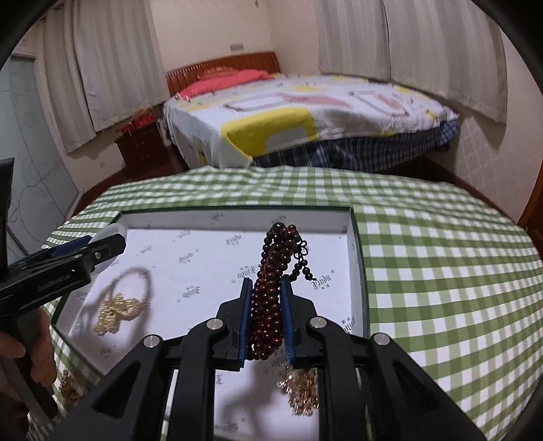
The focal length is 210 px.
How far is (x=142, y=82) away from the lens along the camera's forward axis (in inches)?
57.16

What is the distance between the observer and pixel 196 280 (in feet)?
0.668

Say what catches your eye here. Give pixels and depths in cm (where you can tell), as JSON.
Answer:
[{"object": "dark red beaded bracelet", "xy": [271, 292]}, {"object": "green-and-white checked counter", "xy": [440, 271], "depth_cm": 16.0}]

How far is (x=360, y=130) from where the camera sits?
497mm

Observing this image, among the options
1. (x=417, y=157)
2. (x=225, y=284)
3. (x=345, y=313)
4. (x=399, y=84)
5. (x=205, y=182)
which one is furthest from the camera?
(x=399, y=84)

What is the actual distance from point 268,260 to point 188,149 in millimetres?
883

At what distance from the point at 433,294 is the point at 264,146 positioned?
397mm

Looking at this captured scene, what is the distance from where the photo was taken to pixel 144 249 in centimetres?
24.9

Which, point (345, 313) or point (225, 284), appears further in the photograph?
point (225, 284)

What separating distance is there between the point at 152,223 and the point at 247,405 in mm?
265

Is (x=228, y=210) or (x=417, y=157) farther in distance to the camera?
(x=417, y=157)

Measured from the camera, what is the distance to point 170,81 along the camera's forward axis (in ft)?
5.315

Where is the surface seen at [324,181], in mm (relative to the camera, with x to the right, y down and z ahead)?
(100, -86, 333)

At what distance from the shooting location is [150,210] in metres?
0.262

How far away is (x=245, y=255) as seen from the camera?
0.217 m

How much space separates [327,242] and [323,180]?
0.529ft

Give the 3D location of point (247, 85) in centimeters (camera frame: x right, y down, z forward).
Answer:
(-13.9, -117.6, 135.5)

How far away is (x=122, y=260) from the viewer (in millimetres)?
242
